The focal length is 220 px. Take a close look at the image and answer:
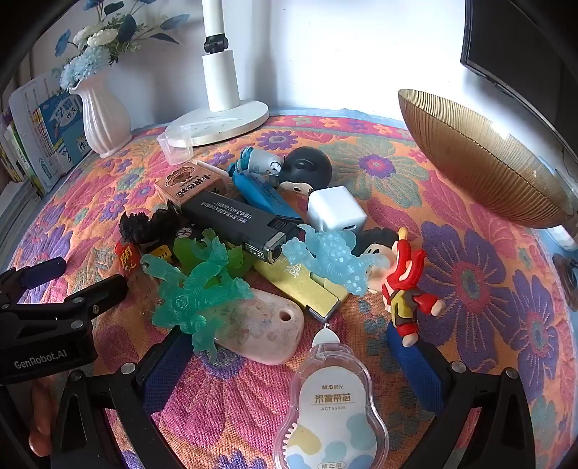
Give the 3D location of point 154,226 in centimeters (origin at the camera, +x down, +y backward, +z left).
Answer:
(-1.9, -12.4, 8.9)

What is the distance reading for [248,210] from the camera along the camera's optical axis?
0.397 ft

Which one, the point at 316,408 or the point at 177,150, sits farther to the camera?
the point at 177,150

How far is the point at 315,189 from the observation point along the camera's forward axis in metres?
0.15

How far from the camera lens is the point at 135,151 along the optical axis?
244mm

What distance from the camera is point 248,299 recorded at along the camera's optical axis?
10.4cm

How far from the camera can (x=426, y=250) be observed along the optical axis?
5.25 inches

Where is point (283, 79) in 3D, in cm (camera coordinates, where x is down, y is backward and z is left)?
(-30.5, -29.7, 1.4)

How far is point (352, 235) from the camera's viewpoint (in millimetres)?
106

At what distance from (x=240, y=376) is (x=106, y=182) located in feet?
0.94

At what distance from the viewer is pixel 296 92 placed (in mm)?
317

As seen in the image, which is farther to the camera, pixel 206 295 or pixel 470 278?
pixel 470 278

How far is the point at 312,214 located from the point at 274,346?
0.08 metres

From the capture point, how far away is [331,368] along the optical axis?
0.08 meters

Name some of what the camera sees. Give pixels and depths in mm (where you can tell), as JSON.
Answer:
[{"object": "correction tape dispenser", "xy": [332, 407], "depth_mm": 71}, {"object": "white charger cube", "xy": [335, 213], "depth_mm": 120}, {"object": "pink box", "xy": [191, 184], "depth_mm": 148}, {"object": "black lighter", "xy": [235, 220], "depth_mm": 117}, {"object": "red-and-yellow figurine", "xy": [404, 292], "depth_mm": 87}, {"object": "gold bowl", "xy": [480, 158]}]

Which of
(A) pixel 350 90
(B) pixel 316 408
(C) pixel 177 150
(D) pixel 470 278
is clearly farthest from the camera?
(A) pixel 350 90

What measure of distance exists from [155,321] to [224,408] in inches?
2.07

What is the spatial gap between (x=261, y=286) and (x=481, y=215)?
0.22 metres
